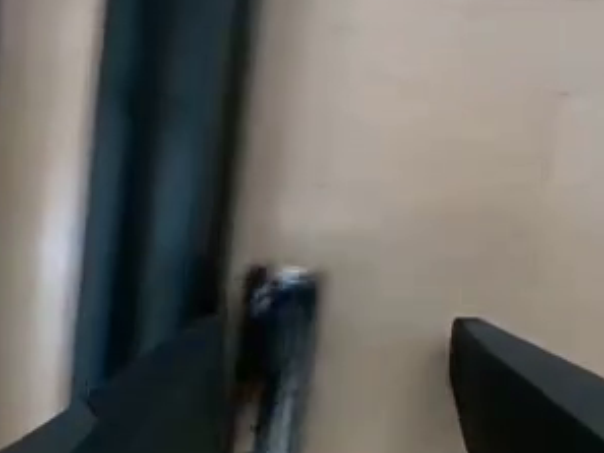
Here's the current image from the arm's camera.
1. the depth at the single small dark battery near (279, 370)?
4.5in.
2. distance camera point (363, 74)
4.4in.
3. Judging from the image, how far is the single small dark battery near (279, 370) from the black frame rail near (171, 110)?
1.9in.
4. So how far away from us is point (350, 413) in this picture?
4.6in.
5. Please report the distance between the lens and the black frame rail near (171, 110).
4.0in.
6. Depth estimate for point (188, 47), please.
4.0in.
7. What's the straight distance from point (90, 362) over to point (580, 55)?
3.7in.
